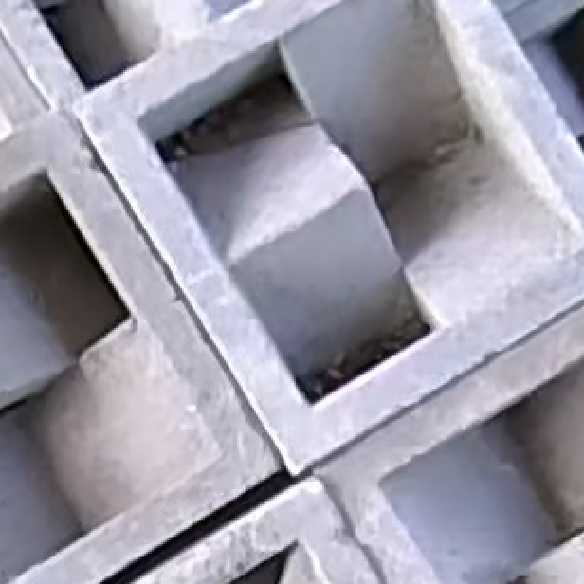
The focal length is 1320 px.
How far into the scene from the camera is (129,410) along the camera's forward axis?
2.094ft

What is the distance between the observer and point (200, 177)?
0.67 meters

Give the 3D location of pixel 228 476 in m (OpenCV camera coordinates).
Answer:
(-0.030, 0.087, 0.614)

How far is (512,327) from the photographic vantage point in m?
0.62

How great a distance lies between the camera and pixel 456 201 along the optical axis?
2.223ft

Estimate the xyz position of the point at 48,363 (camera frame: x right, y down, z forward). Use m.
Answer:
(-0.117, 0.035, 0.639)

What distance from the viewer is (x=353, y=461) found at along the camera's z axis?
2.021ft

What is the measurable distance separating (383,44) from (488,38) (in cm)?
5.2

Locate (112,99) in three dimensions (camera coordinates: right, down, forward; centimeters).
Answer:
(-8.2, -8.8, 62.8)

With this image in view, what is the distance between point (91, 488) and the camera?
2.165ft

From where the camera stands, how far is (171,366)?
620 millimetres

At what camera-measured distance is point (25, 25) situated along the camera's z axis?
2.454ft

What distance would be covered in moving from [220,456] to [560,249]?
7.46 inches

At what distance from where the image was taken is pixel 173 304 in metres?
0.62
